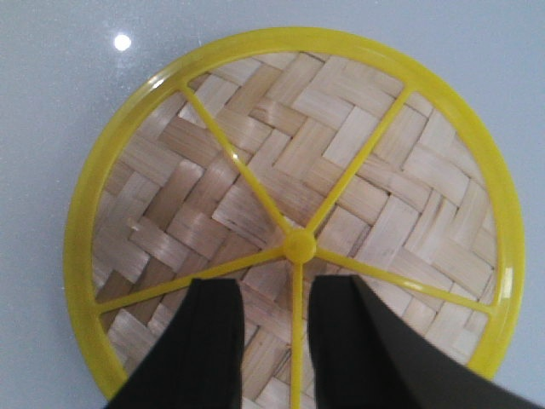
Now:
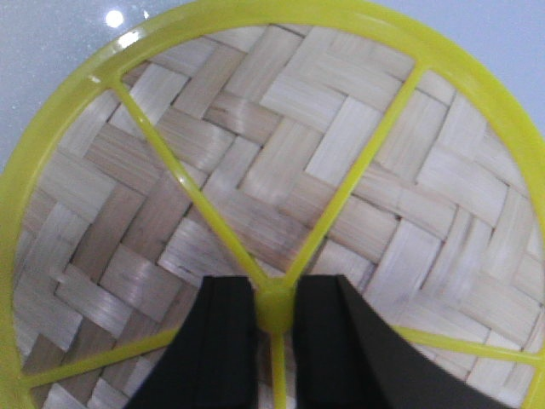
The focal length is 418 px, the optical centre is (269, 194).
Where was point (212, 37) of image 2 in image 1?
[257, 58]
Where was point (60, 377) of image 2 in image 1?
[127, 304]
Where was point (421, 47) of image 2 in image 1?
[409, 75]
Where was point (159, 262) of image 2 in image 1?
[213, 216]
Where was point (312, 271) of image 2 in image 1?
[324, 227]
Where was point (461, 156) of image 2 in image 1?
[436, 154]
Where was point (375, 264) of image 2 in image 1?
[370, 225]
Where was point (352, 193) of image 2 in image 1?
[356, 174]
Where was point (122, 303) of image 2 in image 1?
[182, 246]
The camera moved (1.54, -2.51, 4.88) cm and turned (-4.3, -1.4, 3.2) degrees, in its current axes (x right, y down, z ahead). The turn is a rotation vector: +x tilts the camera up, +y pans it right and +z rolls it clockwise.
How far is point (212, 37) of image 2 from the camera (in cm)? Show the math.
Same point in image 1: (257, 58)
Lens distortion: small
Without the rotation = (257, 58) rotated by (4.3, 1.4, -3.2) degrees = (258, 23)
Parallax in x = 258 − 212 = 46 px
Pixels from centre = 258 − 269 = -11 px
Depth = (focal length × move right − pixels from centre × move ahead) ÷ parallax = (418 × 1.54 − (-11) × 4.88) ÷ 46 = (643.72 − (-53.68)) ÷ 46 = 697.4 ÷ 46 = 15.2 cm
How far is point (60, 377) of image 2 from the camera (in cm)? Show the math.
Same point in image 1: (127, 304)
Lens distortion: small
Without the rotation = (127, 304) rotated by (4.3, 1.4, -3.2) degrees = (146, 278)
Parallax in y = 278 − 377 = -99 px
Pixels from centre = 278 − 194 = 84 px
Depth = (focal length × move down − pixels from centre × move ahead) ÷ parallax = (418 × (-2.51) − 84 × 4.88) ÷ (-99) = (-1049.18 − 409.92) ÷ (-99) = -1459.1 ÷ (-99) = 14.7 cm
